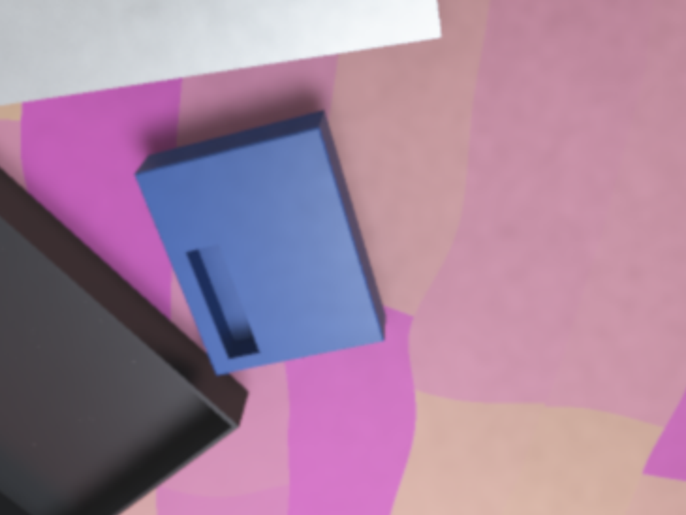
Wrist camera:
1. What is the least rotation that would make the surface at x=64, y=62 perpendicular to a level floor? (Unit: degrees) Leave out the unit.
90
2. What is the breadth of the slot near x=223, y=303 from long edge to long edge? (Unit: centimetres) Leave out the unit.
1.1
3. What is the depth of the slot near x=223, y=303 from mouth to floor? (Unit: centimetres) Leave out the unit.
1.1
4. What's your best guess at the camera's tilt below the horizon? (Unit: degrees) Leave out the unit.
63
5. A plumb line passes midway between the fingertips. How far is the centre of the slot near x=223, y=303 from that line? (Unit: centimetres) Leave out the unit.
5.5
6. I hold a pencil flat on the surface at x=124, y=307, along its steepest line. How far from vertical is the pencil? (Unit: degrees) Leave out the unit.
0
